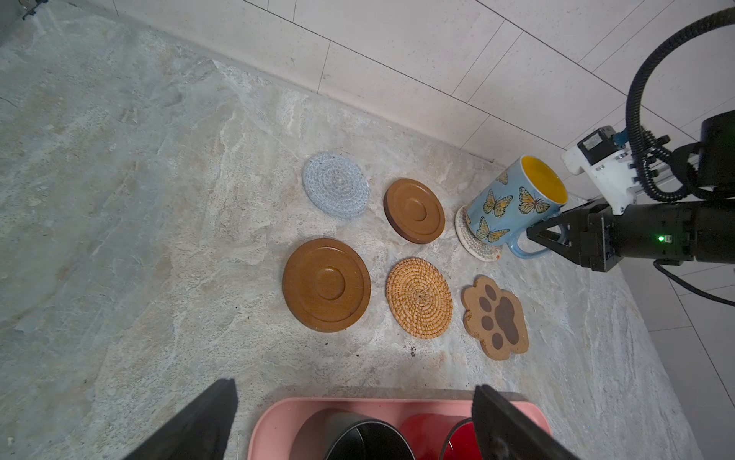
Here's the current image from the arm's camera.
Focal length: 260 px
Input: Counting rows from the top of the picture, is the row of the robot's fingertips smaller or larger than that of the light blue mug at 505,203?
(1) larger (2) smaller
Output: 1
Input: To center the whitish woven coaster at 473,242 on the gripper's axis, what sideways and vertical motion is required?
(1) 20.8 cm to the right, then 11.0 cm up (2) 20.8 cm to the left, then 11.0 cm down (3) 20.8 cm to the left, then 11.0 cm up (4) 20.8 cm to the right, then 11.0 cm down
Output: 4
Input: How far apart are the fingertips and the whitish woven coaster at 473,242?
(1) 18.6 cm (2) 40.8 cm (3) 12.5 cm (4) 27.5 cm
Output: 2
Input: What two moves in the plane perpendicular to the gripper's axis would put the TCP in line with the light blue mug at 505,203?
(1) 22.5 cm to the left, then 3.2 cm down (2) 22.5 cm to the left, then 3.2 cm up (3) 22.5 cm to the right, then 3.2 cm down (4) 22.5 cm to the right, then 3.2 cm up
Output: 3
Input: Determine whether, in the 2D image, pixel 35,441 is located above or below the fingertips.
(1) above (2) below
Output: 2
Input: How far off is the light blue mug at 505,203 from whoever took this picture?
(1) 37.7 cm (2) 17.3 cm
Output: 1
